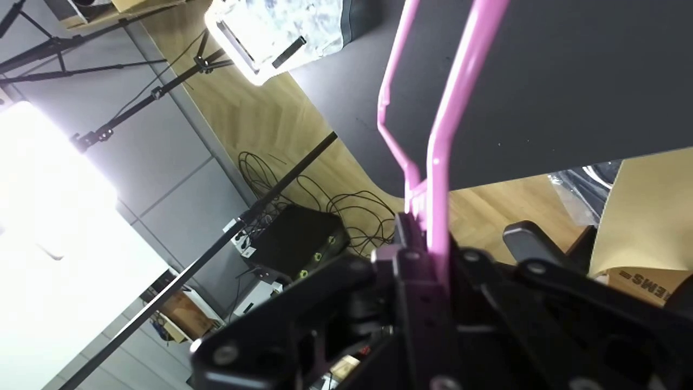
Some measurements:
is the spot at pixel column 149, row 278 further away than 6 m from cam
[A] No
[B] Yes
[A] No
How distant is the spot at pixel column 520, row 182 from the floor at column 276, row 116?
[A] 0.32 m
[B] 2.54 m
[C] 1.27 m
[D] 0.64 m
[C] 1.27 m
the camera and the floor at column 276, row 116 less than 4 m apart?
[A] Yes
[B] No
[A] Yes
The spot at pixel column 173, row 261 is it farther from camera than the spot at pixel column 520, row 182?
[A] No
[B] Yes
[B] Yes
